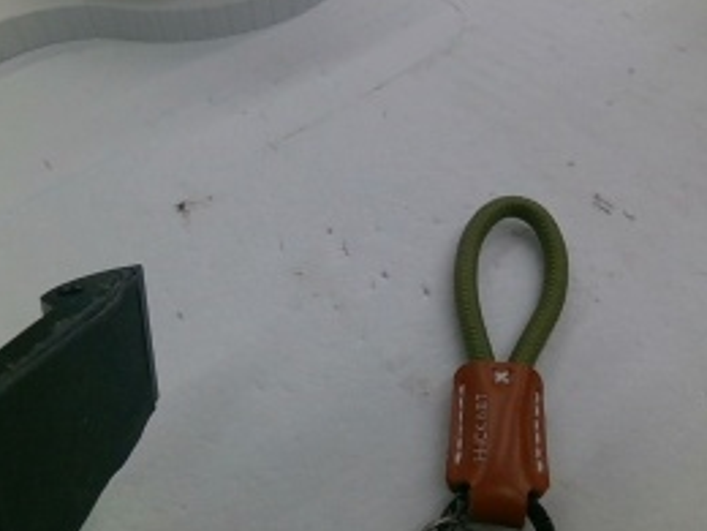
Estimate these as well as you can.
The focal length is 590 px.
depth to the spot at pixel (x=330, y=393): 6 inches.
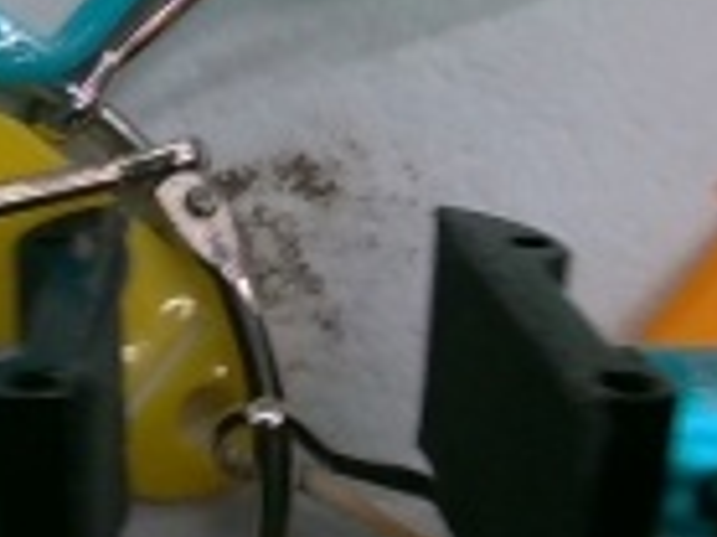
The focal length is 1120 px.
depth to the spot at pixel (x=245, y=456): 4 inches.
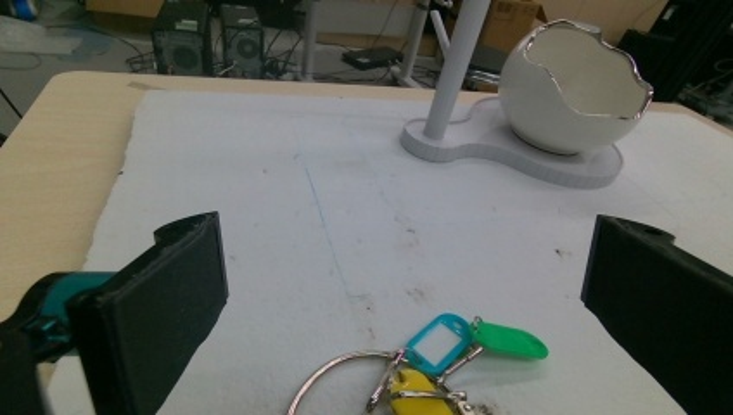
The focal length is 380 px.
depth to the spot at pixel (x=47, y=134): 12 inches.
